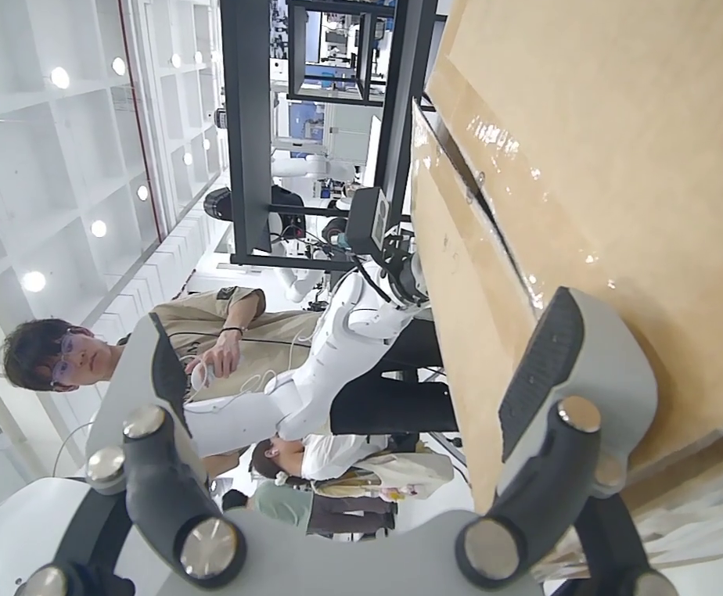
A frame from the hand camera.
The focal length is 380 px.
(1) Give the depth of the surface at (x=34, y=407) relative to the camera.
Solution: Approximately 352.3 cm.
(2) Find the distance between the surface at (x=34, y=407) and the surface at (x=239, y=311).
Solution: Approximately 380.2 cm.
(3) From the camera, how far is the surface at (x=381, y=326)?
Solution: Approximately 51.9 cm.
